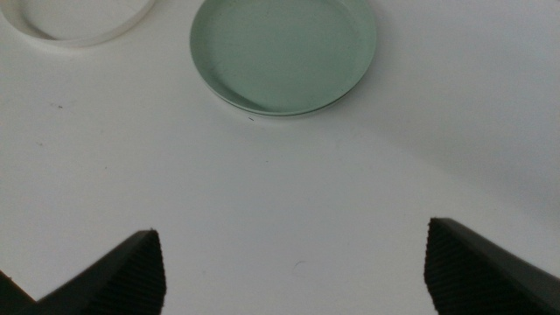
How far is the mint bowl @ [284, 52] from where the picture was taken (cm)? No need to be exact. Reply in plain English.
The mint bowl @ [284, 52] lies at roughly 41 centimeters from the camera.
Depth check: is the spot at pixel [419, 28] in front of the spot at pixel [397, 303] from the camera's point of view?
No.
Please determine how far apart the spot at pixel [338, 193] and the mint bowl @ [284, 52] are. (Unit: cm) No need to be exact. Reply in plain English.
As the crow flies, the spot at pixel [338, 193] to the mint bowl @ [284, 52] is 16 centimeters.
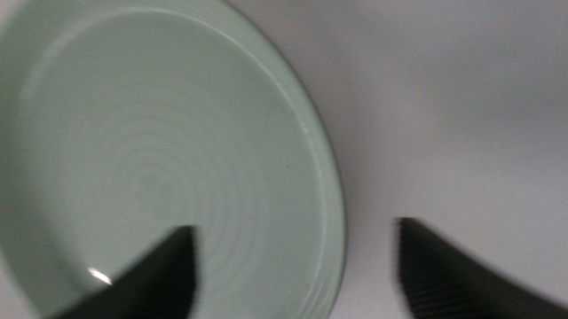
How far is the green bowl @ [169, 168] from where the picture was taken (cm)? No need to be exact. Reply in plain English.
The green bowl @ [169, 168] lies at roughly 18 centimeters from the camera.
Depth check: is the spot at pixel [378, 118] in front of the spot at pixel [154, 74] from the camera's point of view?
Yes.
Please determine how far apart the green bowl @ [169, 168] and the spot at pixel [137, 237] are. (Unit: cm) No need to be exact. Reply in plain English.
As the crow flies, the green bowl @ [169, 168] to the spot at pixel [137, 237] is 4 centimeters.
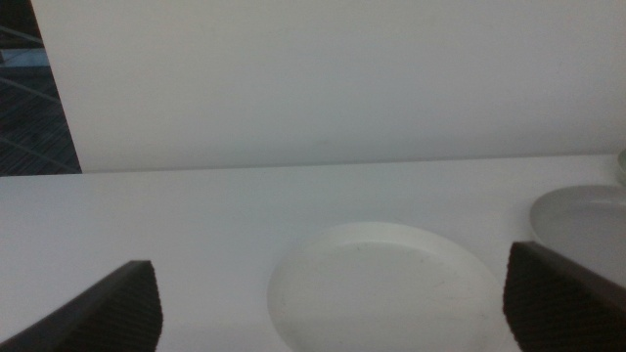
How far is the cream-white bowl @ [386, 284] from where the picture was taken (cm)? No need to be exact. Reply in plain English.
The cream-white bowl @ [386, 284] lies at roughly 38 centimeters from the camera.
Depth check: is the spot at pixel [538, 200] in front of the spot at pixel [215, 119] from the camera's point of view?
Yes.
Please determine how far apart the spot at pixel [501, 285] and the cream-white bowl @ [386, 284] are. (Unit: cm) No need to be exact. Reply in plain English.
As the crow flies, the spot at pixel [501, 285] to the cream-white bowl @ [386, 284] is 9 centimeters.
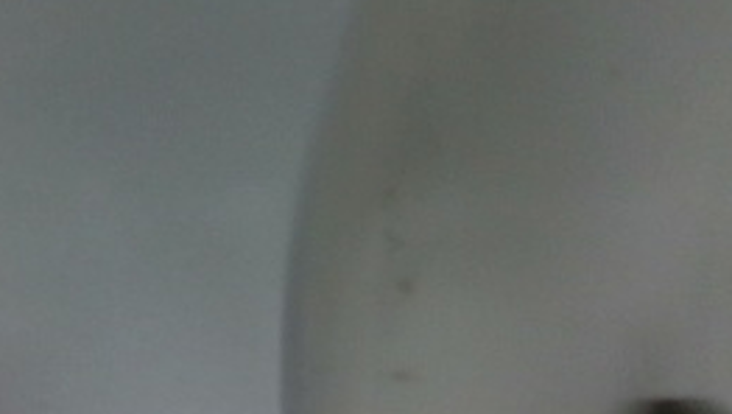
How far is the spot at pixel [414, 60] from where the picture was taken (cm)? No need to be exact. Reply in plain English.
The spot at pixel [414, 60] lies at roughly 12 centimeters from the camera.
Please determine how far apart the spot at pixel [4, 88] and the spot at pixel [688, 225] are. (Unit: cm) No need to be exact. Reply in plain English.
As the crow flies, the spot at pixel [4, 88] to the spot at pixel [688, 225] is 7 centimeters.
